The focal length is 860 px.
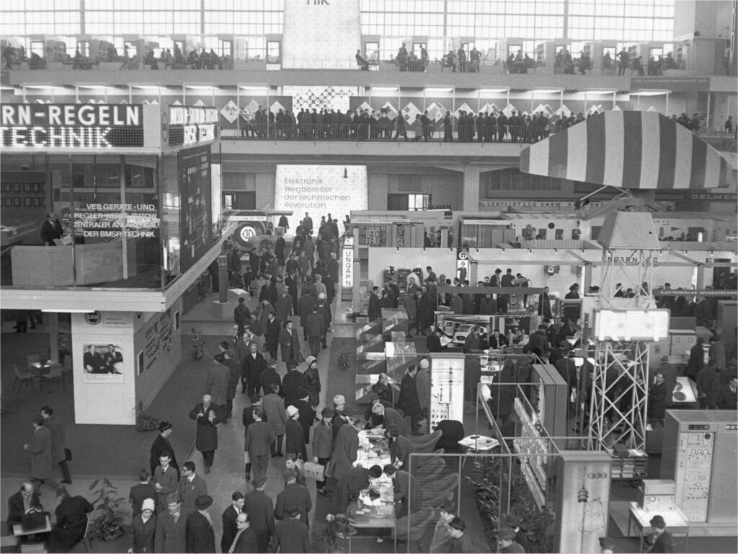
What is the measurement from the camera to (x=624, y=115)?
12.6 meters

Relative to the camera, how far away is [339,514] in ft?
37.2

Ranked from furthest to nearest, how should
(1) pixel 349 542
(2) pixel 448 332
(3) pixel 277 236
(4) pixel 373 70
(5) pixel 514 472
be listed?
(4) pixel 373 70, (3) pixel 277 236, (2) pixel 448 332, (5) pixel 514 472, (1) pixel 349 542

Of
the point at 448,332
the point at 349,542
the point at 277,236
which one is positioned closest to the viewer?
the point at 349,542

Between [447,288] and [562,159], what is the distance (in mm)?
10051

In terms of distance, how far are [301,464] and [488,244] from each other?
63.7 ft

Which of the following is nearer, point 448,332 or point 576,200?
point 448,332

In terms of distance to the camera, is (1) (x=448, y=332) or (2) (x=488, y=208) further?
(2) (x=488, y=208)

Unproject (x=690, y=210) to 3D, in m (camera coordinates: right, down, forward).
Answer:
(15.17, -3.15, 40.56)

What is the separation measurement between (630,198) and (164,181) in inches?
324

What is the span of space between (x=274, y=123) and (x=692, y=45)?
20.2 meters

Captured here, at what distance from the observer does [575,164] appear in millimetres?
12891

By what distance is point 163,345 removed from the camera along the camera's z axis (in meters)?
18.1

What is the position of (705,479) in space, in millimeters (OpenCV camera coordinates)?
(4915, 2955, 12547)

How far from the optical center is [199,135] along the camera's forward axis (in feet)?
60.4

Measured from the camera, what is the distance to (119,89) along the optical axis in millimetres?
40250

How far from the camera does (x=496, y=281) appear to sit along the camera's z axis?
23.7m

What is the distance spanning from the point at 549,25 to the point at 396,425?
114ft

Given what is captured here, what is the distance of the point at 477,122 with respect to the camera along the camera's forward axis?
37.1 metres

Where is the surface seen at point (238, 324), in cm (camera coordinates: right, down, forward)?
(-320, 118, 2111)

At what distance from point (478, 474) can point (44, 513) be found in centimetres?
636

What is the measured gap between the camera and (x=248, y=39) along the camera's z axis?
41.9 meters

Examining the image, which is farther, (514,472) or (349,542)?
(514,472)
